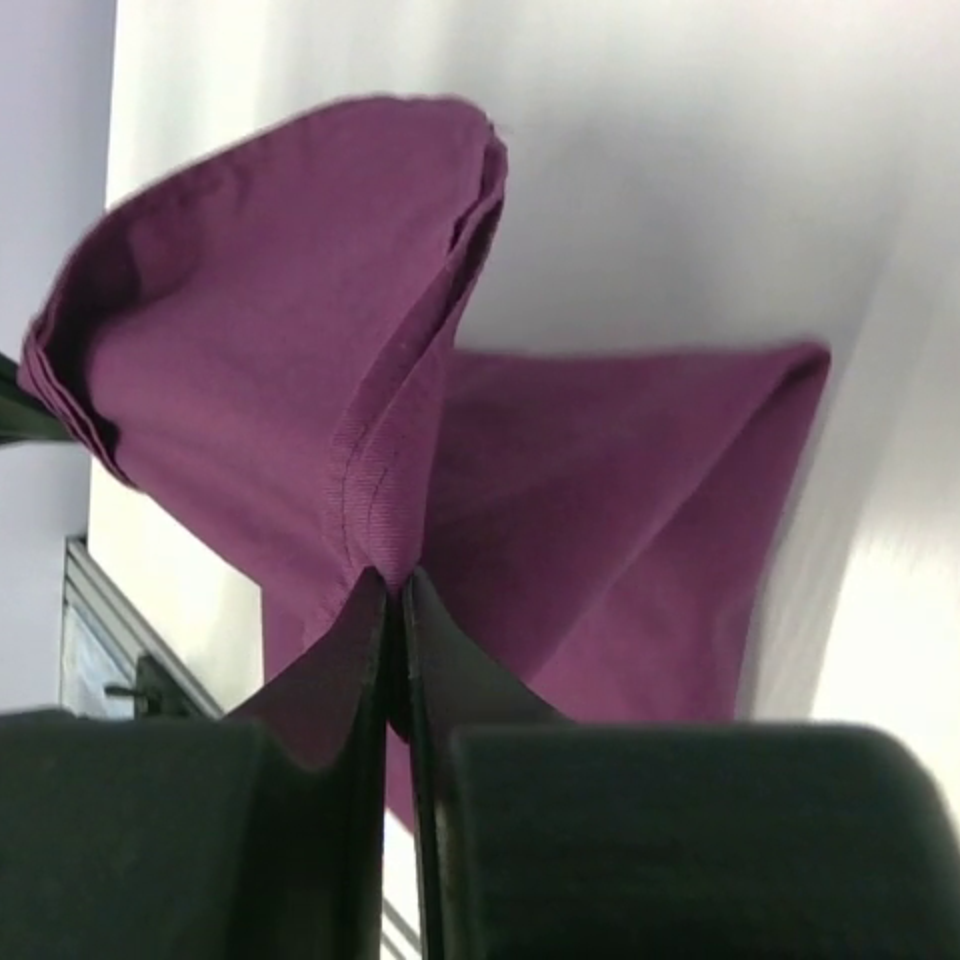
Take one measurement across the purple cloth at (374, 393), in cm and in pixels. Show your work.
True size ≈ 26.6 cm
Edge pixels: (113, 212), (743, 648)
Size in pixels = √((743 - 113)² + (648 - 212)²) = 766 px
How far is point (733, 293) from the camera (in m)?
0.264
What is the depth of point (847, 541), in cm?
24.3
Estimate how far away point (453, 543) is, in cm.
18.8
